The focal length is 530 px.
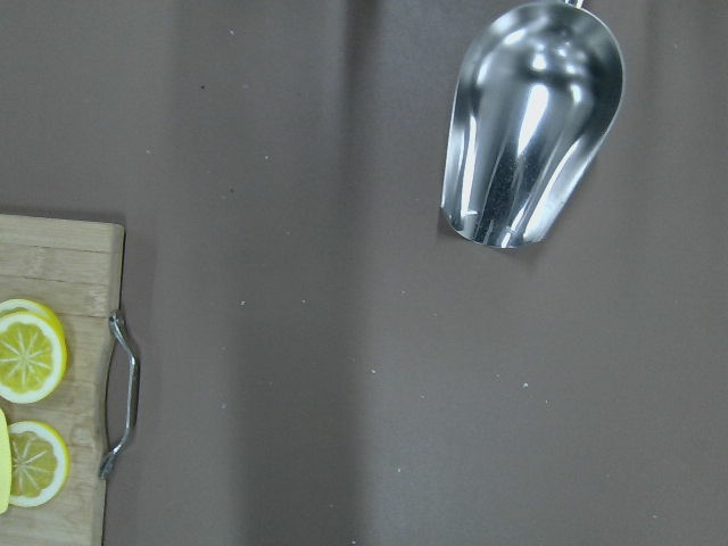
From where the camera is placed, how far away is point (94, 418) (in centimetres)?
36.2

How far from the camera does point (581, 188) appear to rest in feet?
1.15

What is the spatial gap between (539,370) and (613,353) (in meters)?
0.05

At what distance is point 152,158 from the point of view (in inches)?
14.73

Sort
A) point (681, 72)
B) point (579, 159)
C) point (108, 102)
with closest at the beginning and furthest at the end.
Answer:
1. point (579, 159)
2. point (681, 72)
3. point (108, 102)

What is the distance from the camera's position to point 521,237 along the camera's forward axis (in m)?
0.34

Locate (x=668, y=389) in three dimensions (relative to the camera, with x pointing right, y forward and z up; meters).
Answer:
(0.200, 0.347, -0.078)

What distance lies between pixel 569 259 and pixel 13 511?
421 millimetres

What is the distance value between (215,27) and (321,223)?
0.16 metres

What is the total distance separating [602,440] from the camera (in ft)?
1.15

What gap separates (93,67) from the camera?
0.38 meters

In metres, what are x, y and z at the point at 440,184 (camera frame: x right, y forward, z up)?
(0.051, 0.359, 0.059)

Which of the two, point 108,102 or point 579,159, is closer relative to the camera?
point 579,159

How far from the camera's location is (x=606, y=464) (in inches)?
13.80

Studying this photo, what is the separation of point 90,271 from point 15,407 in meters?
0.11

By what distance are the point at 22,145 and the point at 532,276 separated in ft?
1.23

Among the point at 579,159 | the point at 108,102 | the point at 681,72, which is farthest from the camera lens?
the point at 108,102

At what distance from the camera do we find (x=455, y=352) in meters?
0.36

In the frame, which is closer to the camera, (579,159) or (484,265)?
(579,159)

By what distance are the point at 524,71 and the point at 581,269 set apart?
0.438ft

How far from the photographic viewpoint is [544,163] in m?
0.33

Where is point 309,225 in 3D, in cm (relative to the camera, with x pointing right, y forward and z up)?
(-3.9, 36.6, 3.2)
